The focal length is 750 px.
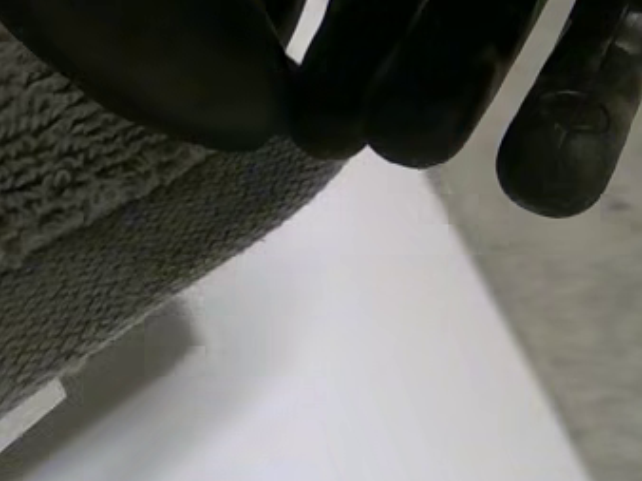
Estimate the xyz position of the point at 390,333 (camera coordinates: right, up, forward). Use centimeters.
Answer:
(4.0, -5.4, 43.8)

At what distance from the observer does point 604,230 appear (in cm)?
51.3

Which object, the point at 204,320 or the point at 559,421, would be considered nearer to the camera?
the point at 204,320

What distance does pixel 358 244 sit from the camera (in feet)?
1.485

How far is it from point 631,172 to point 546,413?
0.186 metres

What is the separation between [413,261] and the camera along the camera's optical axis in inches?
19.49

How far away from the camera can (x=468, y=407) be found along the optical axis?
0.471m

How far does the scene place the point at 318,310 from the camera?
1.297 ft

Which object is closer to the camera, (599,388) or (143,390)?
(143,390)

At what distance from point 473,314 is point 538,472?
114 mm

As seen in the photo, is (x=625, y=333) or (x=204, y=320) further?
(x=625, y=333)

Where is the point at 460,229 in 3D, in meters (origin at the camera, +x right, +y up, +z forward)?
(0.103, 0.009, 0.554)

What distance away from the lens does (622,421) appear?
0.532 metres

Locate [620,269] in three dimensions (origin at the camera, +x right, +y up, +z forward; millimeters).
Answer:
(205, -19, 514)

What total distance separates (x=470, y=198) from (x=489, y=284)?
6.5cm

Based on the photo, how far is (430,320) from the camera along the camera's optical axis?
48.0 centimetres

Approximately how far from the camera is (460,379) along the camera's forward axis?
0.480 metres

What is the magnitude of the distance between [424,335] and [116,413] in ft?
0.774

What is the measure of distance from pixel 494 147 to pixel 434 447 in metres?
0.221

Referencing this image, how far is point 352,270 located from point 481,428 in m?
0.136

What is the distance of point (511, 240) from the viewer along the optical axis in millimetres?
540
